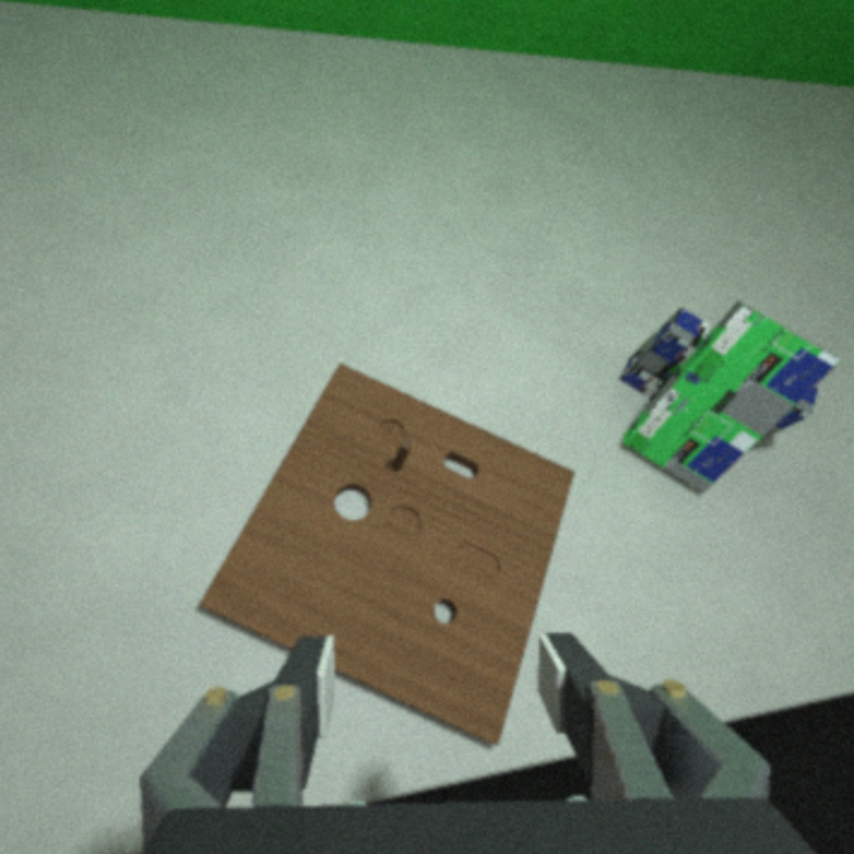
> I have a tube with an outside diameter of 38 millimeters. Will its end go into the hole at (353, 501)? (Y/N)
N
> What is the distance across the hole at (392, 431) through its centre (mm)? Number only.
21
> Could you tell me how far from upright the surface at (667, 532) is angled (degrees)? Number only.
90
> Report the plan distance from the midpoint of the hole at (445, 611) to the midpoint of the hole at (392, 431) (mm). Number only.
135
